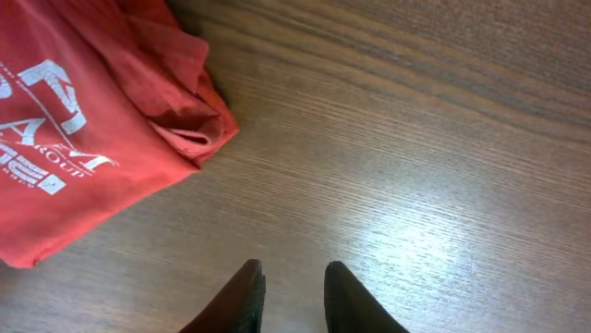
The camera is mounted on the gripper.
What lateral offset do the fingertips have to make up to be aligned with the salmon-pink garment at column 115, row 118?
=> Around 4.0 inches to the left.
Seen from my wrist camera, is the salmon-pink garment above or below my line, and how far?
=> I'd say 1.0 inches up.
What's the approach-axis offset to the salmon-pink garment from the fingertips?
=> Something like 3.6 inches.
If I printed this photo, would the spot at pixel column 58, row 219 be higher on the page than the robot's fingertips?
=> Yes.
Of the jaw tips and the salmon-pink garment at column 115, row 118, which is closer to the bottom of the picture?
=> The jaw tips are nearer the bottom of the picture than the salmon-pink garment at column 115, row 118.
